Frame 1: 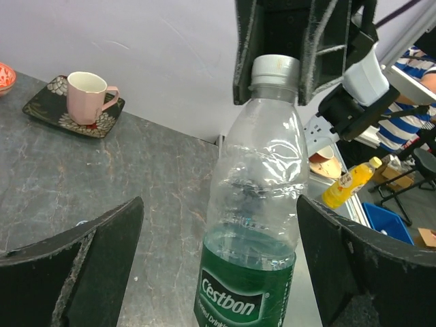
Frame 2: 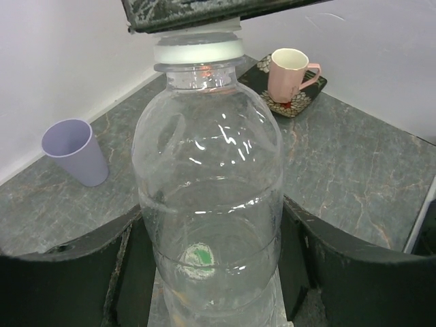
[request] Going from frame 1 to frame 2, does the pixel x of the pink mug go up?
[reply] Yes
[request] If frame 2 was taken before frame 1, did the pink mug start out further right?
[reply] Yes
